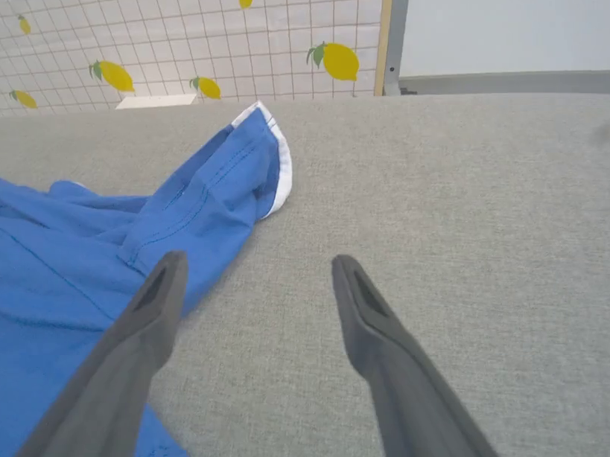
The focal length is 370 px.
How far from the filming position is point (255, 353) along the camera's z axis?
216 millimetres

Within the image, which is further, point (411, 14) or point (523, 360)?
point (411, 14)

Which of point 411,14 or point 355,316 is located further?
point 411,14

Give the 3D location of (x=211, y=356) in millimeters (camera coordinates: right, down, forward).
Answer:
(-55, 77, 215)

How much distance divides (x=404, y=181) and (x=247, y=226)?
13.5 cm

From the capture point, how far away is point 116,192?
31.6 cm

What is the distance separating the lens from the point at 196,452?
0.184 m

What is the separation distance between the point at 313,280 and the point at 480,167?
0.175 metres

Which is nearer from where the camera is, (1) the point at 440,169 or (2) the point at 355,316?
(2) the point at 355,316

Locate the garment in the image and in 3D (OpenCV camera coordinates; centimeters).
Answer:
[52,275], at (-15.9, 3.0, 21.2)

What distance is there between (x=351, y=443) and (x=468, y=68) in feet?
3.541

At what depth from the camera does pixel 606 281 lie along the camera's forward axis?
244 millimetres

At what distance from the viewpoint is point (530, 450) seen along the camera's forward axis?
0.183 meters

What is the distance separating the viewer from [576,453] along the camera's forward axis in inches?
7.17

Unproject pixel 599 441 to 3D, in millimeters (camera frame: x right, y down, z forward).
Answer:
(135, 99, 185)

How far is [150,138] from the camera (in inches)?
15.11

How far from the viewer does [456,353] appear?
213 mm

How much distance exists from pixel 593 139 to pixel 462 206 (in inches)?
6.16
